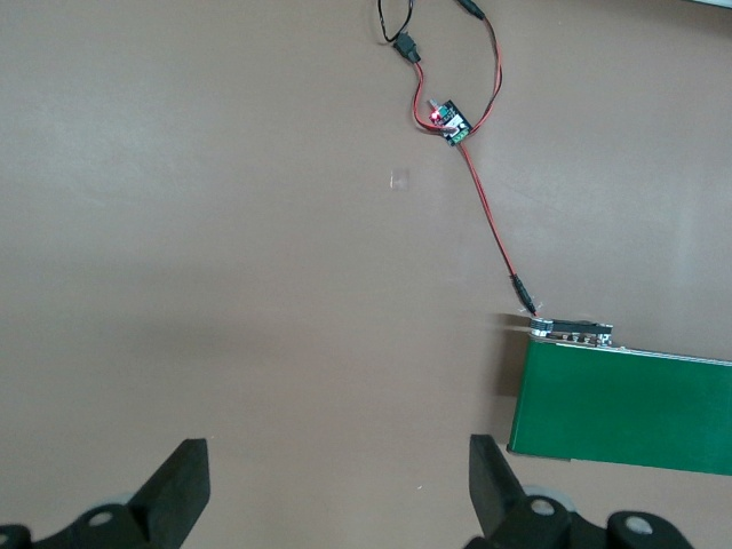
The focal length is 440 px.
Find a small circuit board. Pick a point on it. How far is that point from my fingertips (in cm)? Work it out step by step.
Where the fingertips would meet: pixel (341, 447), depth: about 16.4 cm
Small circuit board: pixel (446, 114), depth: about 56.7 cm
Forward = object depth - fingertip depth = 56.7 - 16.4 = 40.3 cm
Right of the fingertips: about 10.9 cm
Down from the fingertips: about -27.3 cm
Distance = sqrt(forward^2 + right^2 + down^2) = sqrt(40.3^2 + 10.9^2 + (-27.3)^2) = 49.9 cm
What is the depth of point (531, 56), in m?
0.57
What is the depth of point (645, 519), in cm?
9.6
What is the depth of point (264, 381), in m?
0.61
